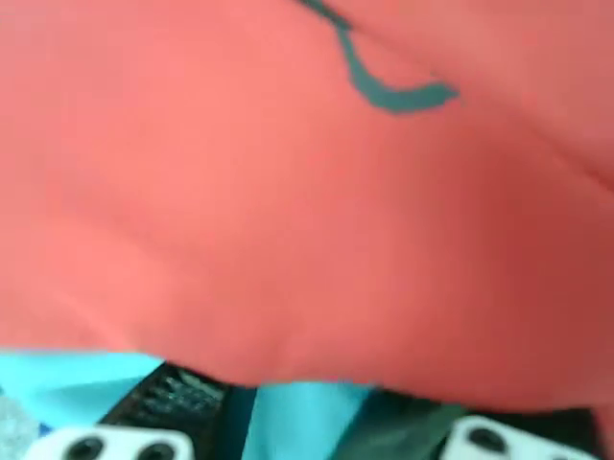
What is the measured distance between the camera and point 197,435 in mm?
79

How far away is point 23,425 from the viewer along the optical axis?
146mm

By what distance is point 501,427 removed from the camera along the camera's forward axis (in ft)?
0.244

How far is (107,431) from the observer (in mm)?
74

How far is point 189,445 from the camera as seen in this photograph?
74 mm

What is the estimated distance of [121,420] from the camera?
0.263 ft

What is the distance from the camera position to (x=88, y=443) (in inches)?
2.88

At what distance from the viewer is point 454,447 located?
7.3 cm

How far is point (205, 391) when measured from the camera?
9.0cm
